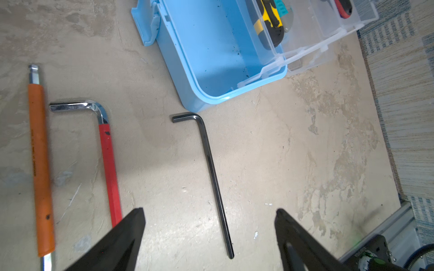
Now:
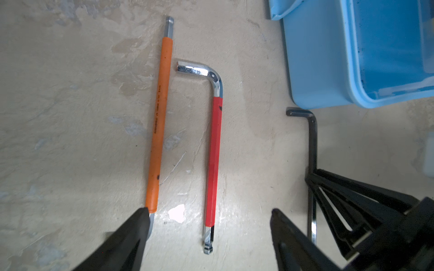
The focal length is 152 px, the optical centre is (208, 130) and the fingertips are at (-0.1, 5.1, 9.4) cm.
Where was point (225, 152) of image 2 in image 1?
[127, 171]
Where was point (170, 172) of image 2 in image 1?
[67, 208]
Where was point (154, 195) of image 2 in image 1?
[48, 236]
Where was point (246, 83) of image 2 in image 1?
[135, 104]
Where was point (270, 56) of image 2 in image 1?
[155, 75]
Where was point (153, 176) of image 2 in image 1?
[40, 218]
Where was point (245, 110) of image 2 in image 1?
[139, 127]
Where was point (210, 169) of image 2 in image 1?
[109, 192]
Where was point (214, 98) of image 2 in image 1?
[99, 126]
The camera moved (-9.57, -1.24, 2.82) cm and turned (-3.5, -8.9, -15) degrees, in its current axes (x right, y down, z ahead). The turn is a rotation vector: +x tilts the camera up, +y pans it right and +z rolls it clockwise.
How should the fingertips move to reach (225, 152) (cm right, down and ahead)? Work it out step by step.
Same point in image 1: (127, 171)
Lens distortion: small
With the camera's turn undone = (127, 171) rotated by (3.5, 8.9, 15) degrees = (150, 141)
Disparity in x = 150 - 225 = -75 px
Pixels from centre = 150 - 208 = -58 px
Depth = (focal length * move right - pixels from centre * move ahead) / disparity = (152 * (-9.57) - (-58) * 2.82) / (-75) = (-1454.64 - (-163.56)) / (-75) = -1291.08 / (-75) = 17.2 cm
Right of the camera ~ 1.9 cm
Down from the camera ~ 2.3 cm
From the fingertips = (right, down, depth) - fingertips = (1.9, 2.3, 17.2) - (-0.1, 5.1, 9.4) = (2.0, -2.8, 7.8) cm
Would the fingertips close on that exact spot? no
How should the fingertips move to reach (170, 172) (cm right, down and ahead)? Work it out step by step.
Same point in image 1: (67, 208)
Lens distortion: small
With the camera's turn undone = (67, 208) rotated by (3.5, 8.9, 15) degrees = (96, 158)
Disparity in x = 96 - 170 = -74 px
Pixels from centre = 96 - 208 = -112 px
Depth = (focal length * move right - pixels from centre * move ahead) / disparity = (152 * (-9.57) - (-112) * 2.82) / (-74) = (-1454.64 - (-315.84)) / (-74) = -1138.8 / (-74) = 15.4 cm
Right of the camera ~ -3.8 cm
Down from the camera ~ 3.9 cm
From the fingertips = (right, down, depth) - fingertips = (-3.8, 3.9, 15.4) - (-0.1, 5.1, 9.4) = (-3.7, -1.2, 6.0) cm
Would the fingertips close on that exact spot? no
